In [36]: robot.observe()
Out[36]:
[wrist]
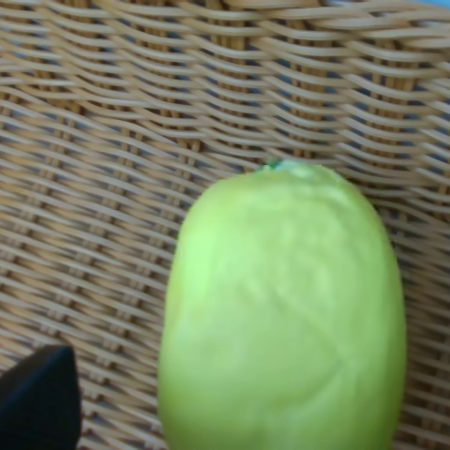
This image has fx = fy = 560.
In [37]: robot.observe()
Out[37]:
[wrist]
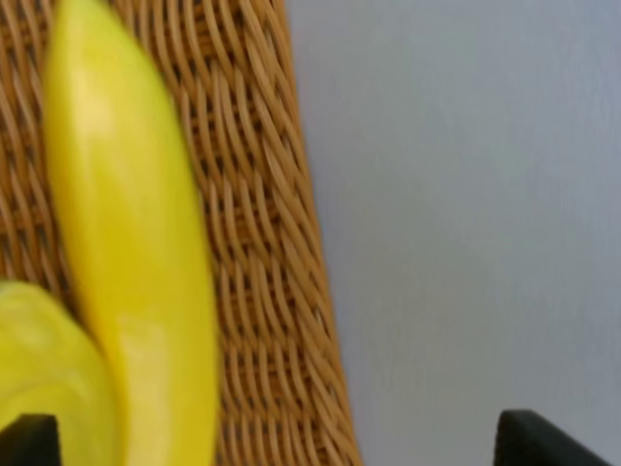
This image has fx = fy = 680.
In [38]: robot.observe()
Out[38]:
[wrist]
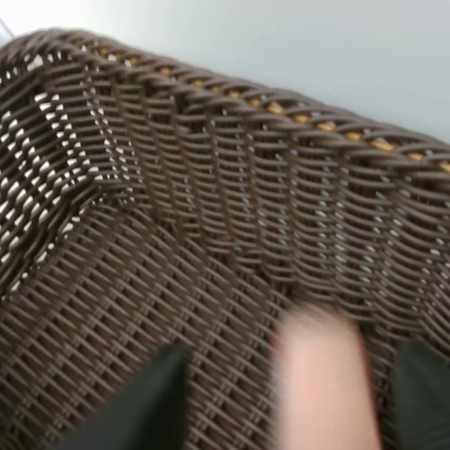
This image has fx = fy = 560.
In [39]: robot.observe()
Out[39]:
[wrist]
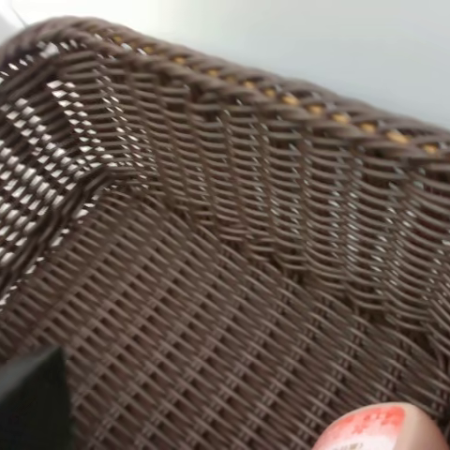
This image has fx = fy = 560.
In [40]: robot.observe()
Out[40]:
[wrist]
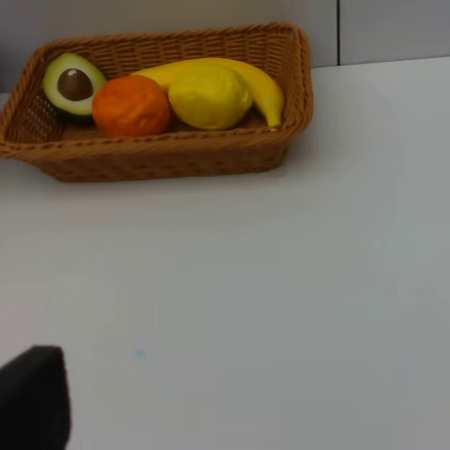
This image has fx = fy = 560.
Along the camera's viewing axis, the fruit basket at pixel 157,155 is 506 mm out.
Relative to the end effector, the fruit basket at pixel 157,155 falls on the left.
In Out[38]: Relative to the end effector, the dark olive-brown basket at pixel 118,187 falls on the left.
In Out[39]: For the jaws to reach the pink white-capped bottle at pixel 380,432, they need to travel 31 mm to the right, 65 mm down and 55 mm forward.
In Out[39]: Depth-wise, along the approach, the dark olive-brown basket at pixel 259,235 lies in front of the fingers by 160 mm.
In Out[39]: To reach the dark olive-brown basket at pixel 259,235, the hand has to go left.
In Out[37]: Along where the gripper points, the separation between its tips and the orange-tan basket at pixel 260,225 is 76 mm.
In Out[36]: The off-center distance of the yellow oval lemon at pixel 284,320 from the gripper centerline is 3 mm to the left.
